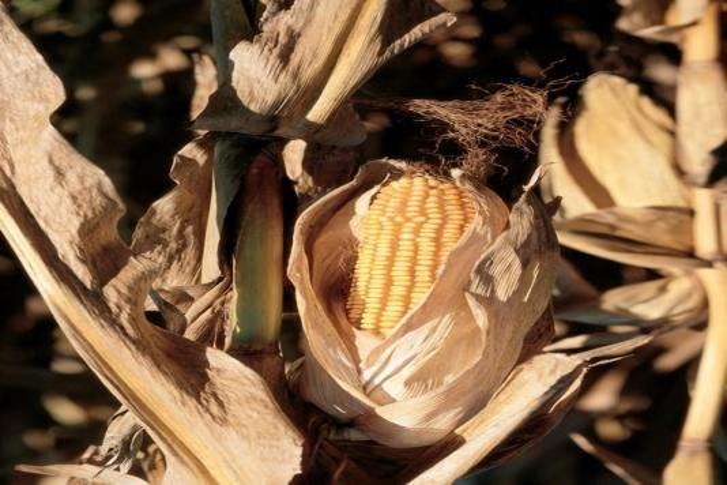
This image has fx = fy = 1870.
What's the z-distance of the papery husk @ (433, 327) from the camera (mm)? A rough figure will do.
Answer: 828 mm
If you measured straight from the papery husk @ (433, 327) to the plant stem @ (259, 258) with a ruler, what would you get (mm)? A rough figure will do.
Answer: 93 mm
How far should the jaws open to grab the papery husk @ (433, 327) (mm)? A rough figure will do.
Answer: 116 mm
How much is the width of the plant stem @ (259, 258) (mm)? A rough figure will do.
Answer: 22 mm
